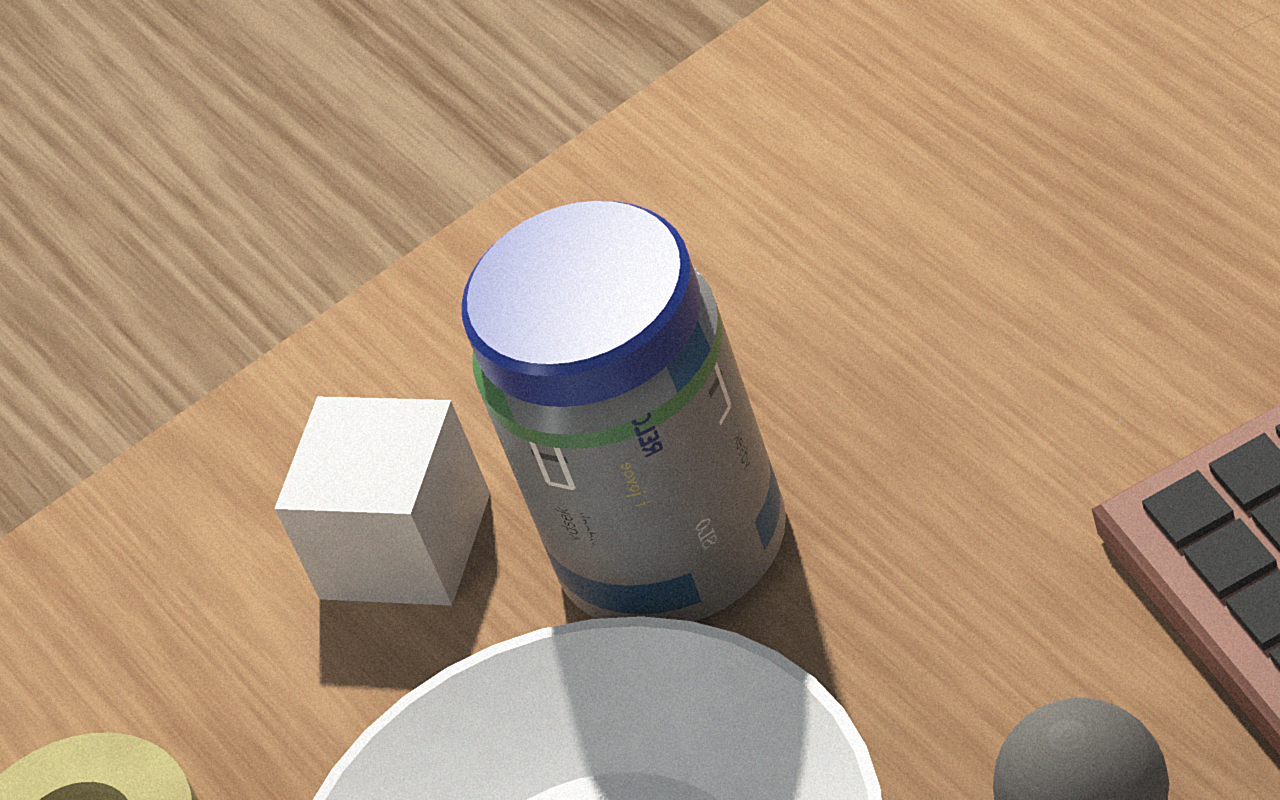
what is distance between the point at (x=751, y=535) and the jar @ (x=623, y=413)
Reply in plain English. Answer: The 3D distance between the point at (x=751, y=535) and the jar @ (x=623, y=413) comes to 0.065 m.
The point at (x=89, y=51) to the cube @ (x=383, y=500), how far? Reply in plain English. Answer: Measured point to point, the point at (x=89, y=51) and the cube @ (x=383, y=500) are 1.615 m apart.
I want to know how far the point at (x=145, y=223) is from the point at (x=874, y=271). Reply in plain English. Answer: In the real scene, the point at (x=145, y=223) and the point at (x=874, y=271) are separated by 1.429 m, point to point.
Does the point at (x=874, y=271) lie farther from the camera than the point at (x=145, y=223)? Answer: No
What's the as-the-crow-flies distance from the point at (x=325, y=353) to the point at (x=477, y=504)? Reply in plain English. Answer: As the crow flies, the point at (x=325, y=353) to the point at (x=477, y=504) is 0.083 m.
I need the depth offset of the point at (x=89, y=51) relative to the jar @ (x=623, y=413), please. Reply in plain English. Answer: How much farther the point at (x=89, y=51) is than the jar @ (x=623, y=413) from the camera: 1.630 m.
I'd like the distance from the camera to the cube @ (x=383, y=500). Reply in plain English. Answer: The camera is separated from the cube @ (x=383, y=500) by 0.956 m.
